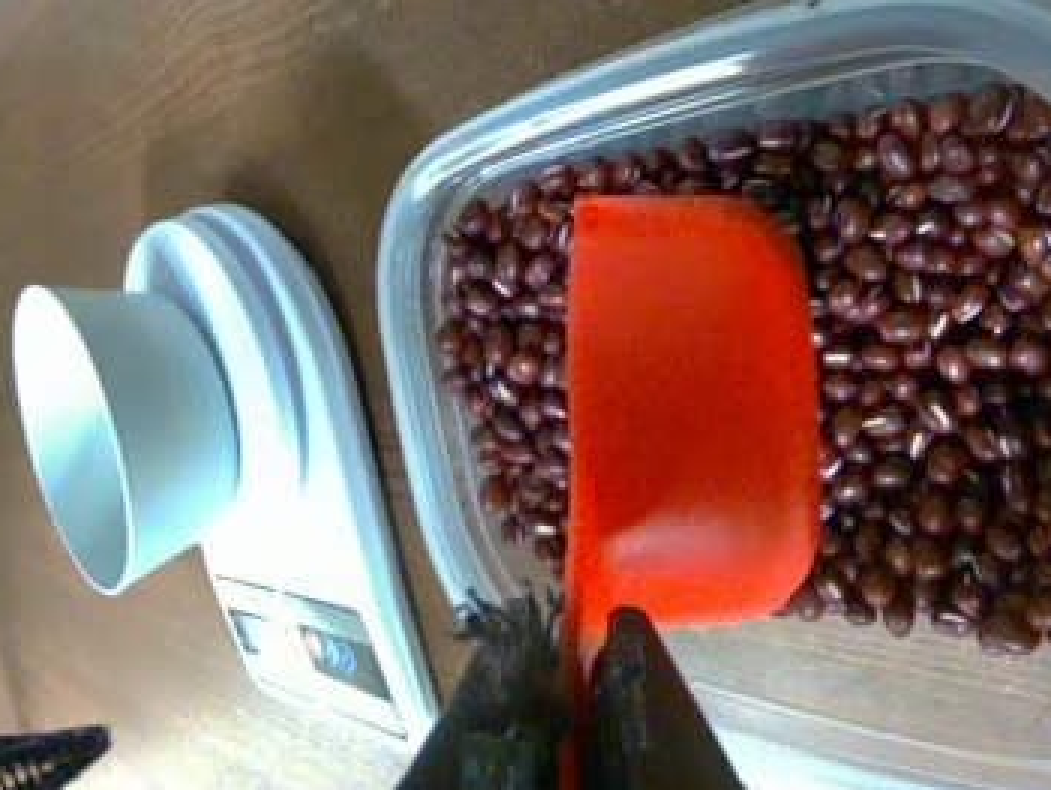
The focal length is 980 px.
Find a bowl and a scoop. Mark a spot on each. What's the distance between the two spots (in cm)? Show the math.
Bowl: at (118, 434), depth ~ 32.5 cm
Scoop: at (683, 407), depth ~ 11.6 cm
Offset in the image plane ~ 17.2 cm
Depth offset = 32.5 - 11.6 = 20.9 cm
Distance = sqrt(offset in the image plane**2 + depth offset**2) = sqrt(17.2**2 + 20.9**2) = 27.1 cm
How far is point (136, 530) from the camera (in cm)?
33.4
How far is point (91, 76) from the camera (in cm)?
52.5
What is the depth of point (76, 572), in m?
0.74
